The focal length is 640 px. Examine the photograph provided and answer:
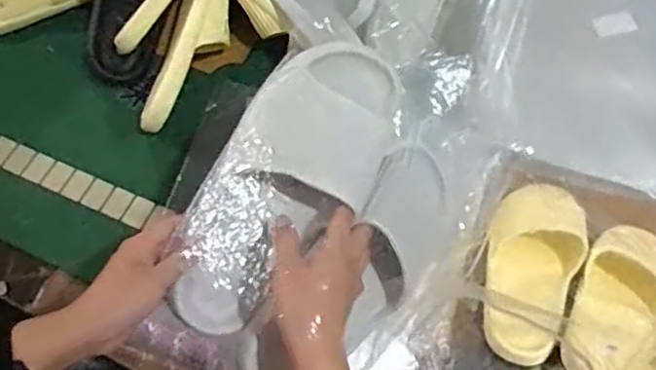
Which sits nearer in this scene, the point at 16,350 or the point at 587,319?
the point at 16,350

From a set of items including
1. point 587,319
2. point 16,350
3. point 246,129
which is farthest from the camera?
point 587,319

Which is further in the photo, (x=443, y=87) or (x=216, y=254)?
(x=443, y=87)

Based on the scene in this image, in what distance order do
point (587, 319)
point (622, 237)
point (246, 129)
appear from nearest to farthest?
point (246, 129) → point (587, 319) → point (622, 237)

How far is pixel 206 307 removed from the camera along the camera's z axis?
1.780ft

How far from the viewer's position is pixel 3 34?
88.3cm

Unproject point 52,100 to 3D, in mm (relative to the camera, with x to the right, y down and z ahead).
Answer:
(-375, -115, 864)

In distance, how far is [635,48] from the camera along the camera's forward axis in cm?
85.2

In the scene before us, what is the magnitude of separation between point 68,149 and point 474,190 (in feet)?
1.710

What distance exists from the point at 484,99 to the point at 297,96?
0.324m

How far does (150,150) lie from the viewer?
81.7cm

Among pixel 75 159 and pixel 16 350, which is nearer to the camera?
pixel 16 350

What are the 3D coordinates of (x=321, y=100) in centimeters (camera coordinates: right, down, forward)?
(-0.6, -7.5, 56.3)

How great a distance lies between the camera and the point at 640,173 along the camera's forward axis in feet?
2.576

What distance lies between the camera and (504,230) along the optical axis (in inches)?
28.28

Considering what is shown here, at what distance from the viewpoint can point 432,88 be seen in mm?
781

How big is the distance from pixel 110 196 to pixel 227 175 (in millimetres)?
325

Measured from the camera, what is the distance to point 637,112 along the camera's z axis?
0.814 meters

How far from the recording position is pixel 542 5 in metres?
0.875

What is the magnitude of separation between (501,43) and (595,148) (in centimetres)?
18.3

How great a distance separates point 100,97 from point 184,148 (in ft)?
0.472

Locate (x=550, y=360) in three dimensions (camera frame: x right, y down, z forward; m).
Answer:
(0.231, 0.183, 0.661)

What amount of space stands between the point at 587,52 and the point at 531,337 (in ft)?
1.344
